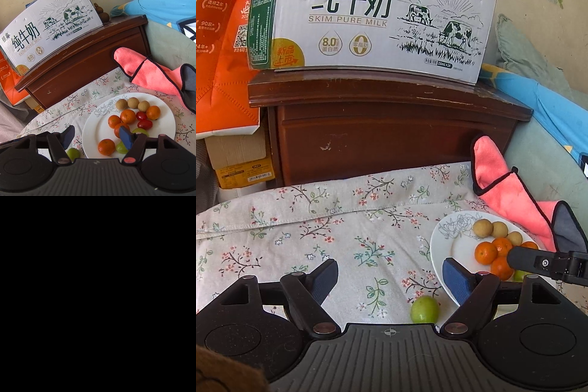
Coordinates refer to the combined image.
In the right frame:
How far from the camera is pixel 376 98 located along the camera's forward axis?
255mm

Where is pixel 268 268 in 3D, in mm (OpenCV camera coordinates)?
(-138, 79, 216)

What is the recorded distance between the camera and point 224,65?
0.782 feet

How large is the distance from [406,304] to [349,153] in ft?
0.688

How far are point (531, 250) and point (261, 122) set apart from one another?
0.398 metres

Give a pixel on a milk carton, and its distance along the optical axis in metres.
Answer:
[378, 36], 0.254 metres

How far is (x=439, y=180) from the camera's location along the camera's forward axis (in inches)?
14.19

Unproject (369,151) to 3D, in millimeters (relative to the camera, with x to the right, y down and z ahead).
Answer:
(-32, -64, 318)

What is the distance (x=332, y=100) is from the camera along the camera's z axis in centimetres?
23.5

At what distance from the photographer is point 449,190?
1.210ft

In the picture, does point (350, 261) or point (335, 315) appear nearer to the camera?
point (335, 315)

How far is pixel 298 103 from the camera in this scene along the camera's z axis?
0.223 meters

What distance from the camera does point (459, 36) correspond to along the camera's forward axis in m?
0.291

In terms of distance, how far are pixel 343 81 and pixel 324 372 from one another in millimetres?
254

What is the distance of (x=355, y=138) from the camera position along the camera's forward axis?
0.297m

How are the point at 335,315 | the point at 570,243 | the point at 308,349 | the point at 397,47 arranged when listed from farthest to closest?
1. the point at 570,243
2. the point at 397,47
3. the point at 335,315
4. the point at 308,349

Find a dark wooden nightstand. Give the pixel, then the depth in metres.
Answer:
(391, 135), 0.315 metres

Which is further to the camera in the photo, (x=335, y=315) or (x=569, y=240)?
(x=569, y=240)

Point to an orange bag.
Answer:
(213, 84)

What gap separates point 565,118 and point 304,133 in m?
0.442
